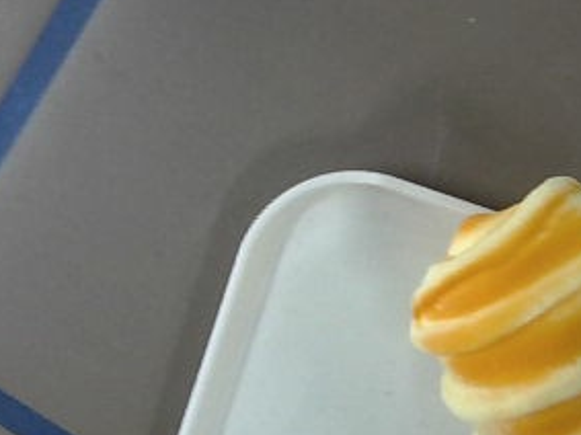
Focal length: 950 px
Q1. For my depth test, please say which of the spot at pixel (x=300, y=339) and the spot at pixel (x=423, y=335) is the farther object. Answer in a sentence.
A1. The farther one is the spot at pixel (x=300, y=339).

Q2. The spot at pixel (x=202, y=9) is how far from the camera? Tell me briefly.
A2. About 10.8 in.

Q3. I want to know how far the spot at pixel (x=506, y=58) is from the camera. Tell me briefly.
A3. Maybe 10.4 in.

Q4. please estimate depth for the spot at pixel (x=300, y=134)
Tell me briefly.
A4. About 10.8 in.

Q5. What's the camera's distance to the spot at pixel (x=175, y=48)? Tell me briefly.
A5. Close to 10.9 in.

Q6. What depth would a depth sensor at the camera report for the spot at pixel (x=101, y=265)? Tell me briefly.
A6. Looks like 11.4 in.

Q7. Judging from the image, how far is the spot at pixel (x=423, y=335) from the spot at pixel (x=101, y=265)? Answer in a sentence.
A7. That's roughly 4.1 in.

